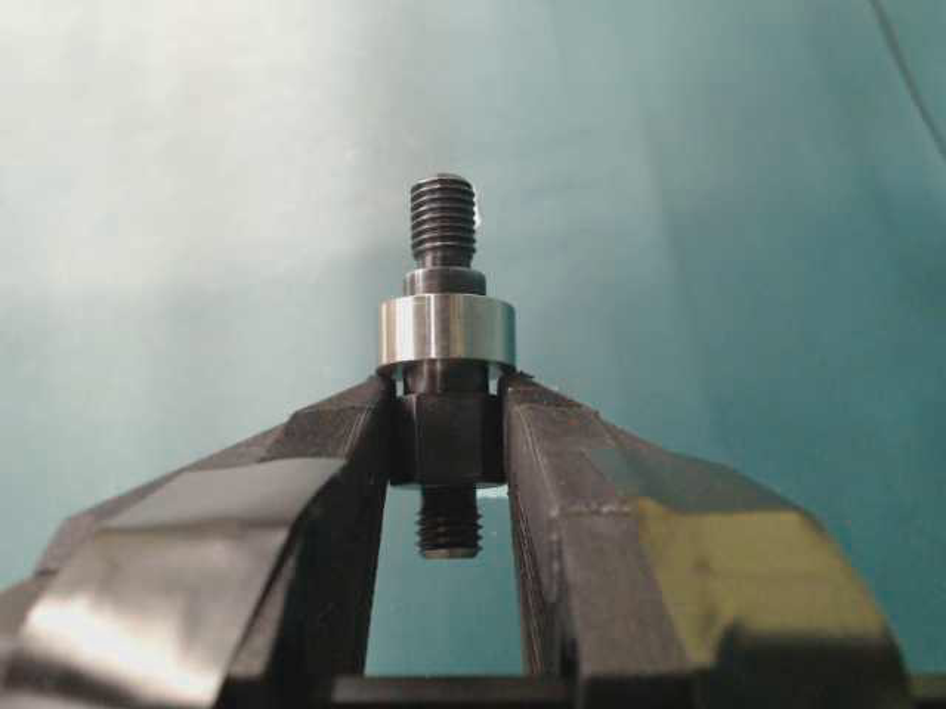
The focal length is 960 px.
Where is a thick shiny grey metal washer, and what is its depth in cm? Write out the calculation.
Pixel: (432, 325)
Endpoints: (380, 334), (513, 329)
Span in the image = sqrt((513 - 380)^2 + (334 - 329)^2) = 133 px
True span ≈ 2.2 cm
Distance = focal length * true span / span in the image = 960 * 2.2 / 133 = 15.9 cm
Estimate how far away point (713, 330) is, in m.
0.26
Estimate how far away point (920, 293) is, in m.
0.26
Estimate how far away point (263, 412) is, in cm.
26.3
